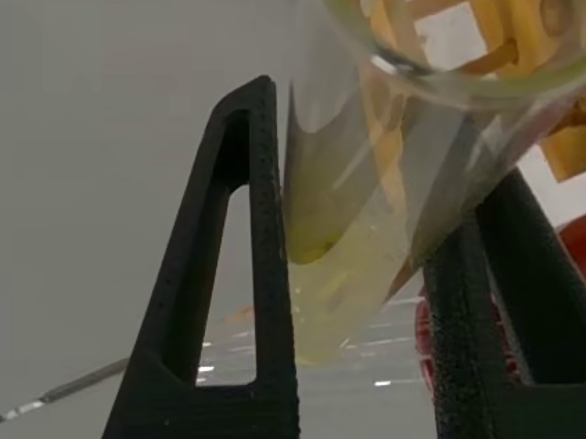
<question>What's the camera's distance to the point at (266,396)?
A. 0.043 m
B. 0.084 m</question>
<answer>B</answer>
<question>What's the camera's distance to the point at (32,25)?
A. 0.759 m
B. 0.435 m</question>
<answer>B</answer>
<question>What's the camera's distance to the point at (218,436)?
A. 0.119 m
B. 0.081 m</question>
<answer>B</answer>
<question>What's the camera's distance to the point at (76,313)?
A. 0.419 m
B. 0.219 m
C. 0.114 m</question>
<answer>A</answer>
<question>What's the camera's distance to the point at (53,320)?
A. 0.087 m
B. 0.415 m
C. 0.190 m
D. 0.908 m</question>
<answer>B</answer>
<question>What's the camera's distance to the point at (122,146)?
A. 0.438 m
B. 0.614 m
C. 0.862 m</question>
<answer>A</answer>
